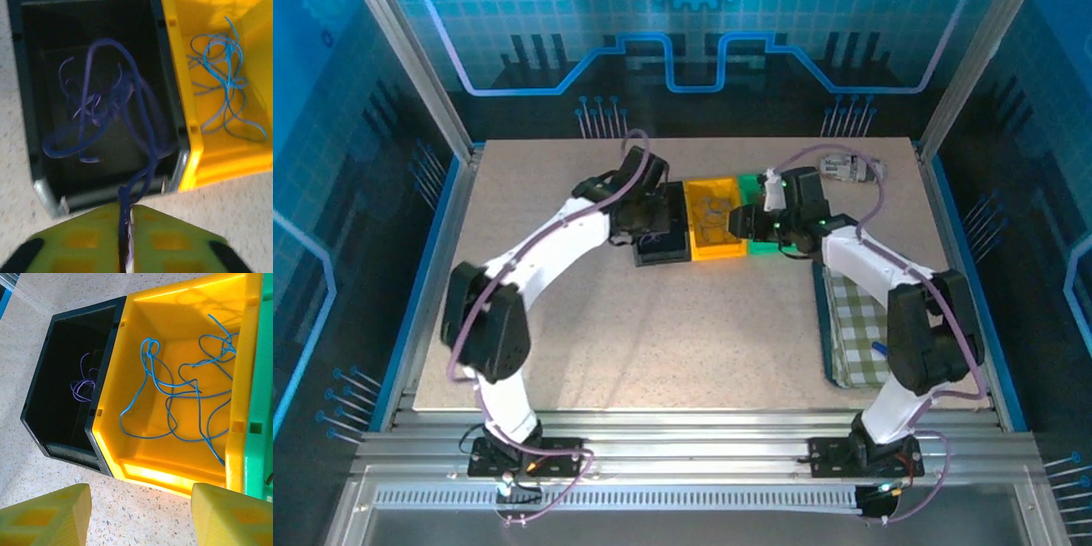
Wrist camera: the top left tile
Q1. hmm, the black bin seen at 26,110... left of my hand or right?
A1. Left

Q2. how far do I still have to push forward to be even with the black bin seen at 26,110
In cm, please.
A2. 8.1cm

